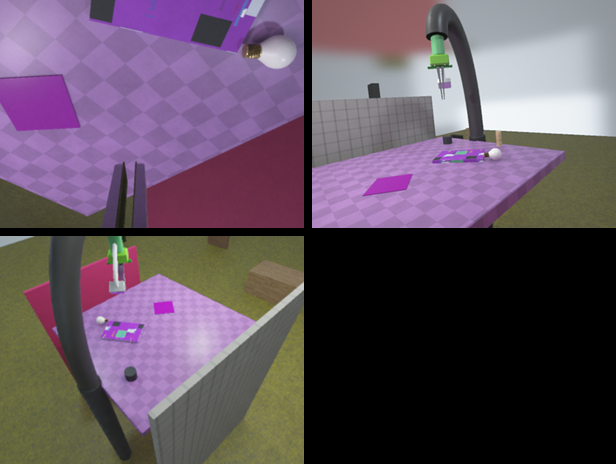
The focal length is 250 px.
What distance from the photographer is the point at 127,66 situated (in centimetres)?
32.1

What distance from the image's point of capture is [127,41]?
0.296 metres

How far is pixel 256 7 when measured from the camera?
259 millimetres

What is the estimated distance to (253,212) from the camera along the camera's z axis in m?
0.588

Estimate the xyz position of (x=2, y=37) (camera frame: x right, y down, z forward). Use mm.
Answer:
(-178, -91, 291)

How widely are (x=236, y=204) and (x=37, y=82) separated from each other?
0.534 m

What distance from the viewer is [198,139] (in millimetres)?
425

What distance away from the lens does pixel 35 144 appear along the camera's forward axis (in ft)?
1.405

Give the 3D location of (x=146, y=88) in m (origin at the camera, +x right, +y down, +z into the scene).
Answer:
(-0.007, -0.036, 0.348)

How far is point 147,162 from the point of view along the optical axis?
0.468m

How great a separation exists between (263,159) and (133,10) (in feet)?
1.760

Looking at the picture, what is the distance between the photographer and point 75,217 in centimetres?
243.3

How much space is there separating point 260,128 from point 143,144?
196mm

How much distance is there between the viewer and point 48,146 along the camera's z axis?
0.432 metres

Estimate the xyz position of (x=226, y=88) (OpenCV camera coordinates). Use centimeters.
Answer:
(10.5, -3.6, 35.0)

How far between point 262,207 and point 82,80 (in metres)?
0.496
